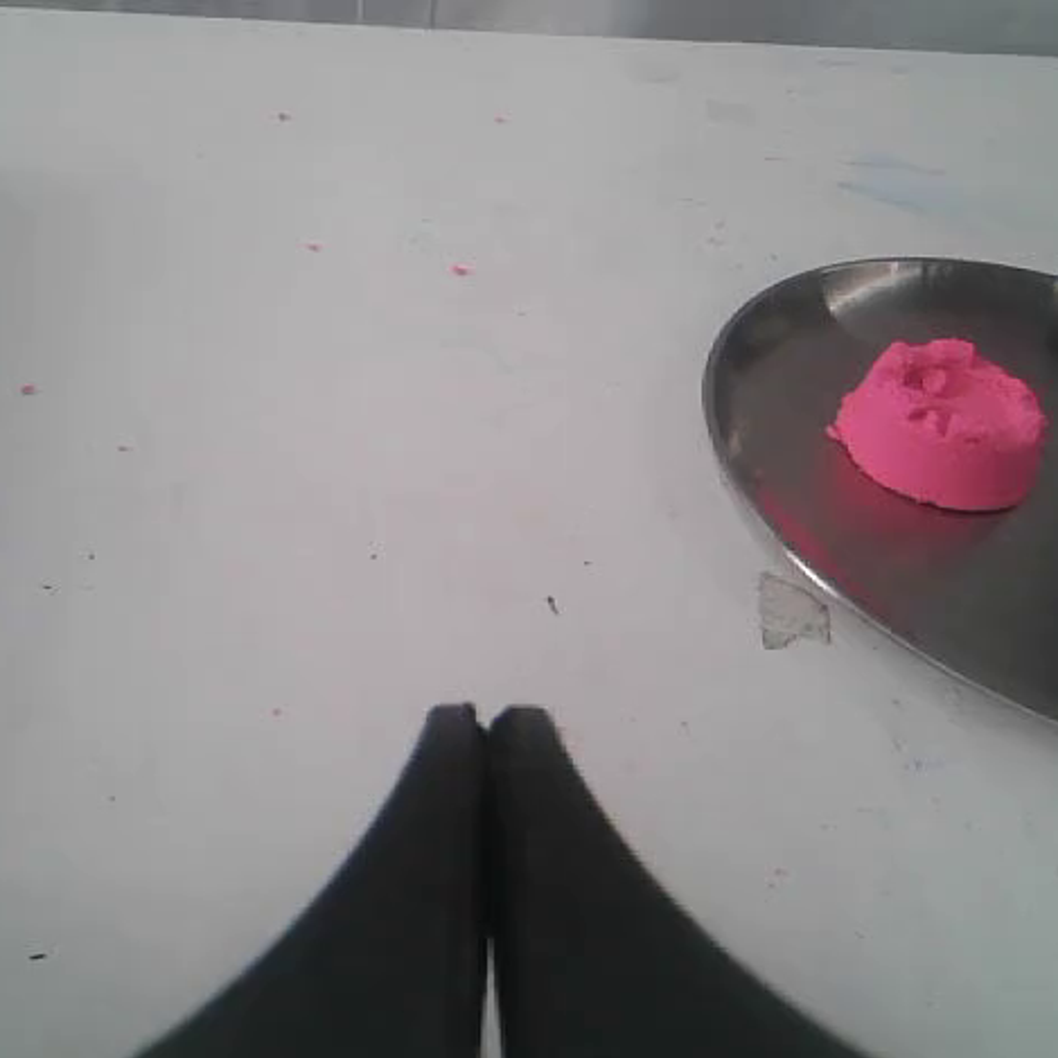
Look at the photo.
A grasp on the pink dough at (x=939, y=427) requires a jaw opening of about 6.4 centimetres.
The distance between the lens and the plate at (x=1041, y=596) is 34.1 centimetres.
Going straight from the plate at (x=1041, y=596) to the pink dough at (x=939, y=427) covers 6.1 centimetres.
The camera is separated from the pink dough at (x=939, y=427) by 36.2 centimetres.
